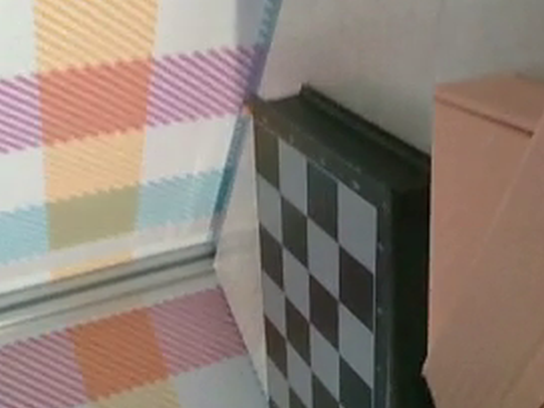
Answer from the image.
Comparing how far the surface at 494,135 and the surface at 524,183 are from the camera, the farther is the surface at 494,135.
Comparing how far the surface at 366,191 and the surface at 173,288 are from the camera, the farther is the surface at 173,288.
Comparing how far the surface at 500,348 and the surface at 386,147 are from the camera, the farther is the surface at 386,147.
The surface at 278,155 lies at roughly 0.521 metres from the camera.
The segment joining the surface at 500,348 and the surface at 494,135 has a length of 0.153 metres.
The actual distance between the surface at 173,288 and the surface at 524,183 is close to 0.767 metres.
The straight-line distance between the surface at 366,191 and the surface at 278,155 is 0.114 metres.
